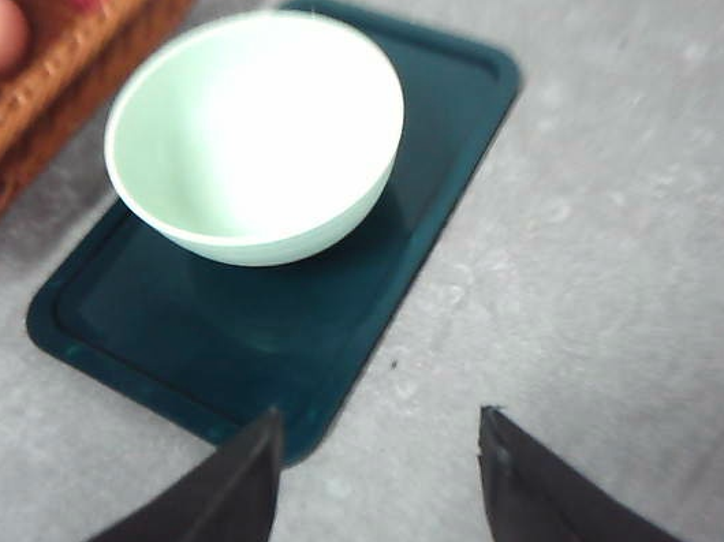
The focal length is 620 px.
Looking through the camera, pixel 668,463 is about 0.25 m away.
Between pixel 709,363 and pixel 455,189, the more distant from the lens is pixel 455,189.
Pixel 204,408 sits 0.28 m from the camera.
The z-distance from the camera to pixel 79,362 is 0.30 m.
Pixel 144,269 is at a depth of 0.32 m.
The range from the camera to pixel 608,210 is 0.32 m.
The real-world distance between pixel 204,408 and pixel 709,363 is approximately 0.23 m.
